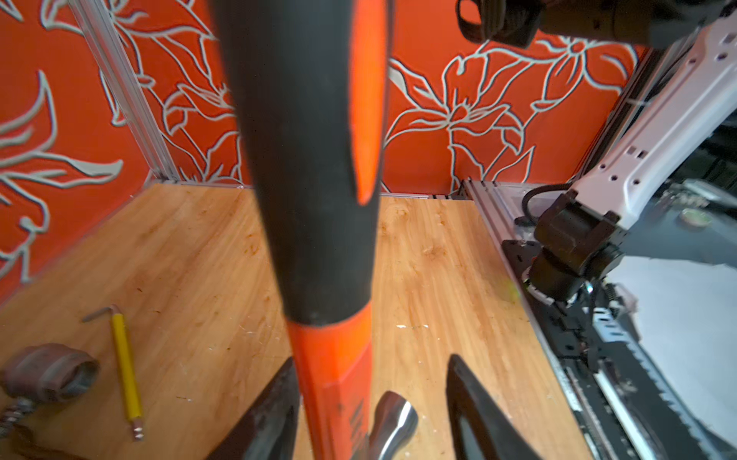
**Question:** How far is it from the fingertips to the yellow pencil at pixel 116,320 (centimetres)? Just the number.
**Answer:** 40.0

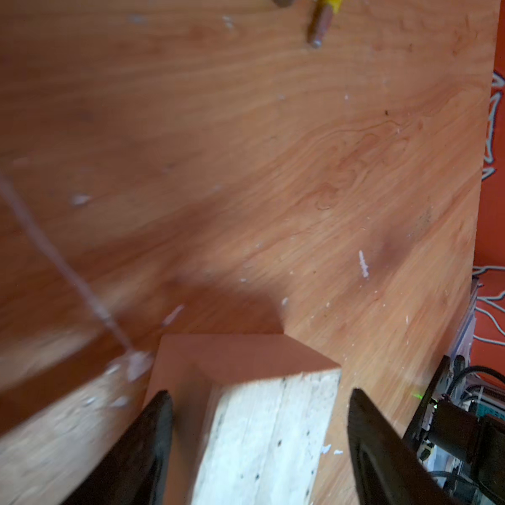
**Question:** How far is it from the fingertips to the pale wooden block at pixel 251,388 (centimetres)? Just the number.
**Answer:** 0.6

